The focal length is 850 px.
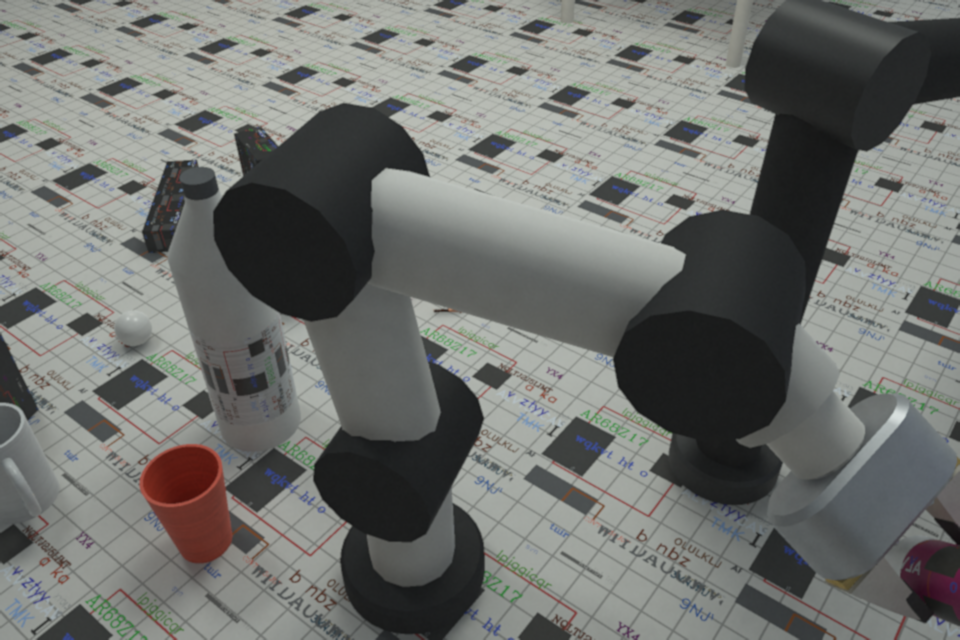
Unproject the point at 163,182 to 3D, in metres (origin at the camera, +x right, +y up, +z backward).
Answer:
(-0.468, 0.203, -1.261)

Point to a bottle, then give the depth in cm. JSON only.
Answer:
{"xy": [930, 573], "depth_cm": 53.1}

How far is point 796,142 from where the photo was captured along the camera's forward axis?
2.062 feet

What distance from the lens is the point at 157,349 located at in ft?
3.393

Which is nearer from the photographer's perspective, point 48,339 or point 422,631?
point 422,631

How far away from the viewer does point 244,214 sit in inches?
19.90

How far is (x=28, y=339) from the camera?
3.449 ft

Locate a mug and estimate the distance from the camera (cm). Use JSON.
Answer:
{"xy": [23, 470], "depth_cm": 81.2}

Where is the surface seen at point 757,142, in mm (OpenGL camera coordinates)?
(458, 293, -1407)

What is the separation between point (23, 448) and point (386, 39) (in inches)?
47.36

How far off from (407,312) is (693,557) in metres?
0.401

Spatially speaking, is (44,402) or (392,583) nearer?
(392,583)

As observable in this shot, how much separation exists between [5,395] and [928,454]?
869 millimetres

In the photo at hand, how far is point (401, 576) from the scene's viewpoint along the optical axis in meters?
0.732

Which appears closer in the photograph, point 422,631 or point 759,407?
point 759,407

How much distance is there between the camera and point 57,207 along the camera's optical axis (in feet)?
4.201

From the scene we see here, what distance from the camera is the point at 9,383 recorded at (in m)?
0.909

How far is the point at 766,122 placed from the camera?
57.49 inches

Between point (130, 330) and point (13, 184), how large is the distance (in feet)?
1.649
